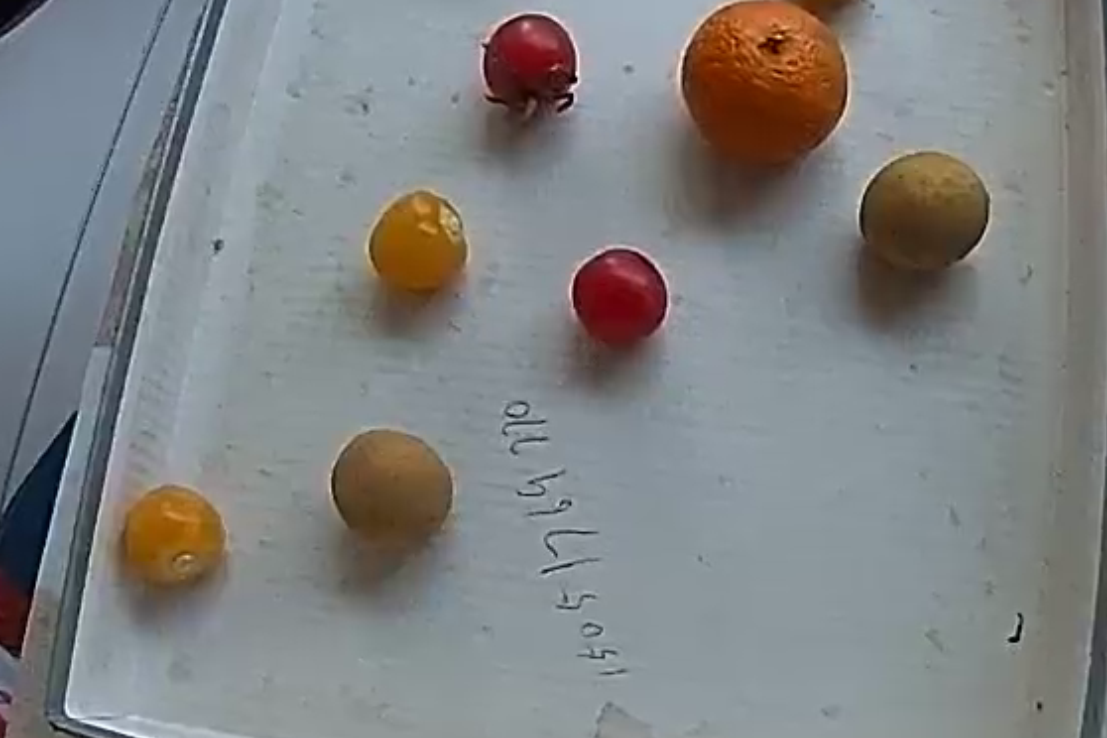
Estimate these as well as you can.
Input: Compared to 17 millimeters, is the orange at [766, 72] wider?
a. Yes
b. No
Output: a.
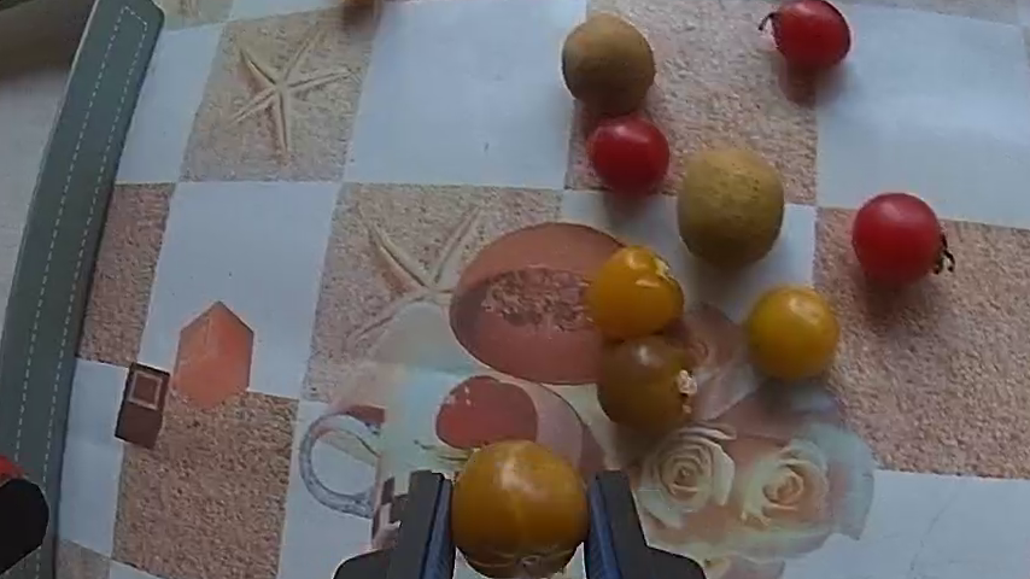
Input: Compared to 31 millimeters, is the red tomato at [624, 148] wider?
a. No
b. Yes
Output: a.
